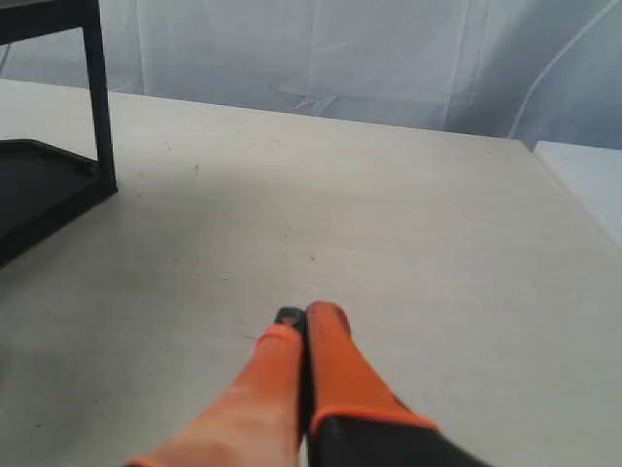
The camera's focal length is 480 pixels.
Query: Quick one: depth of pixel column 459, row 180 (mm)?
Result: I'd estimate 558 mm.
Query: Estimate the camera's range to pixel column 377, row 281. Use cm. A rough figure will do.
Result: Roughly 40 cm.
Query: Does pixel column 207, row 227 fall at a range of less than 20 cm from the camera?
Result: no
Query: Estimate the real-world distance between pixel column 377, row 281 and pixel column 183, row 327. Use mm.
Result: I'd say 158 mm.
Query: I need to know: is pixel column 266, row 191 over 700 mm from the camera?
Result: no
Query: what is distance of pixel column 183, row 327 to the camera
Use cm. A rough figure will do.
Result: Close to 33 cm.
